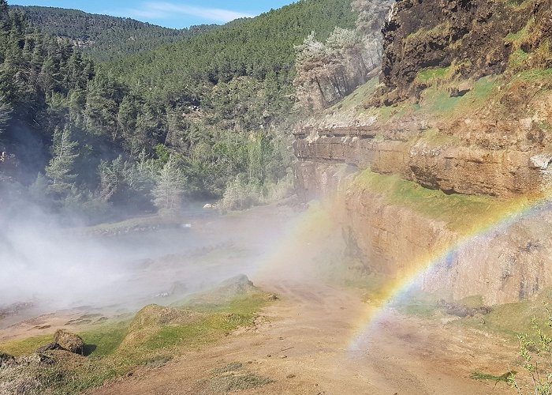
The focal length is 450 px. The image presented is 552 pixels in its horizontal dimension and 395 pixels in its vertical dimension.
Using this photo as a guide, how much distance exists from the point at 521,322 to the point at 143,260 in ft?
121

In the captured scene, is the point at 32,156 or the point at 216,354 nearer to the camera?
the point at 216,354

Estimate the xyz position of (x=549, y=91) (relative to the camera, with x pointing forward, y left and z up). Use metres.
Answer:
(18.09, -10.92, 4.24)

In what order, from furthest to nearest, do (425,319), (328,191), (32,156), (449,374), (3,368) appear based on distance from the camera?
(32,156) → (328,191) → (425,319) → (3,368) → (449,374)

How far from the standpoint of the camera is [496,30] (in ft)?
80.4

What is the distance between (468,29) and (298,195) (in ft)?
108

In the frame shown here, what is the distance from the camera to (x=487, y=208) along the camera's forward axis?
64.0 feet

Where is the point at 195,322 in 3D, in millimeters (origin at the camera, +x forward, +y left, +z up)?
(22234, 3969, -6137)

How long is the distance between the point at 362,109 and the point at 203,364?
2984 cm

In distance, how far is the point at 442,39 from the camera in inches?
1180

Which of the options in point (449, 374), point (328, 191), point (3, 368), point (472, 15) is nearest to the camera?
point (449, 374)

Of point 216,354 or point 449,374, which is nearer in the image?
point 449,374

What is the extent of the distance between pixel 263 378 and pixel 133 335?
9196mm

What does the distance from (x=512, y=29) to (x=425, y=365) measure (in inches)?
707

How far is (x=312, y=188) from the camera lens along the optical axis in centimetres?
5078

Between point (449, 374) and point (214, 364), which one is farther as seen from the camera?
point (214, 364)

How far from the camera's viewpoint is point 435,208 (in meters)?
23.4

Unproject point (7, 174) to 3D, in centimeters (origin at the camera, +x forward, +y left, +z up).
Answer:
(6250, 3706, 310)

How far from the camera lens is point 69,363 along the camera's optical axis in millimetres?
17703

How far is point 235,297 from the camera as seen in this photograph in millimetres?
27359

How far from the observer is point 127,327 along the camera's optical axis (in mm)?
23953

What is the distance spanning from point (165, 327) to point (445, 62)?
24.0 metres

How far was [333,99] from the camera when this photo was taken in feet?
208
